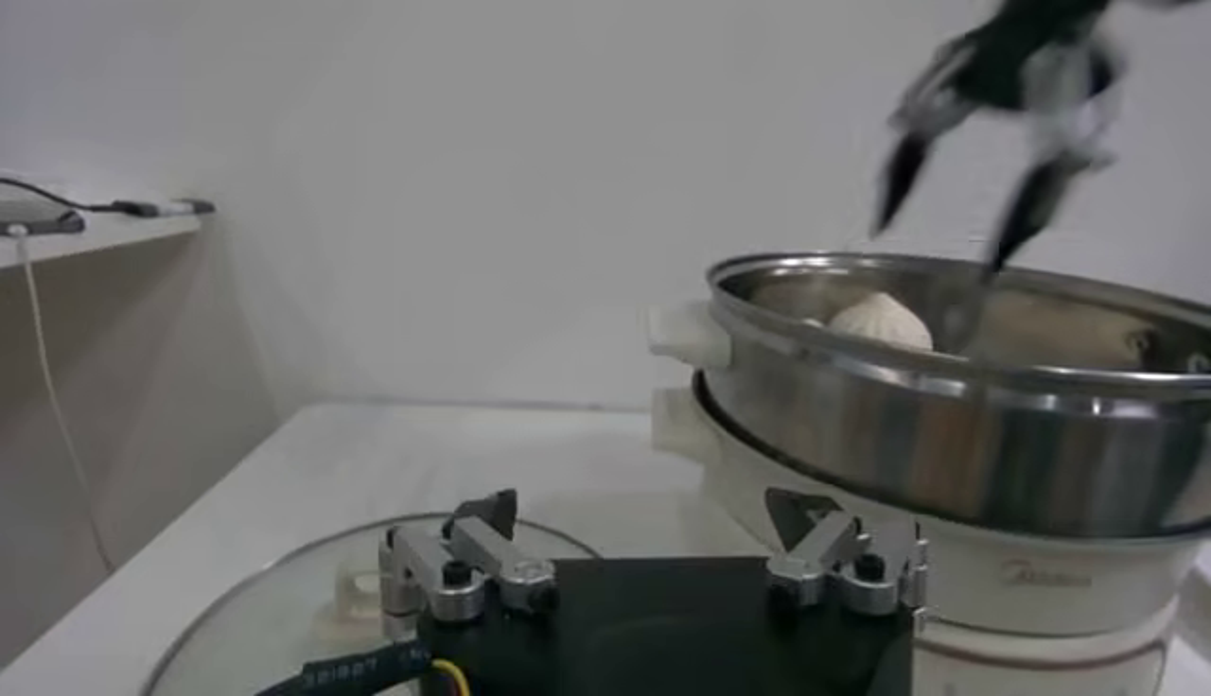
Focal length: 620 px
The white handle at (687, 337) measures 4.4 cm across.
